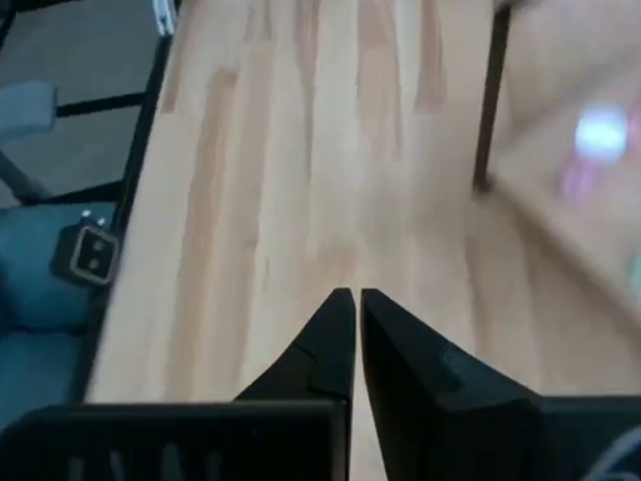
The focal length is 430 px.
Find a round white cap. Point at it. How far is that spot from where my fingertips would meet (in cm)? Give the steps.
Where the fingertips would meet: at (363, 311), depth ≈ 10.9 cm
Round white cap: at (602, 124), depth ≈ 24.5 cm
Ahead = object depth - fingertip depth = 24.5 - 10.9 = 13.6 cm
Right of the fingertips ≈ 15.0 cm
Down from the fingertips ≈ -8.3 cm
Total distance = sqrt(ahead^2 + right^2 + down^2) = sqrt(13.6^2 + 15.0^2 + (-8.3)^2) = 21.9 cm
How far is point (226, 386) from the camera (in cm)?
34.1
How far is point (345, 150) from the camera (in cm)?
40.7
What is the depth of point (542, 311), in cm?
31.0
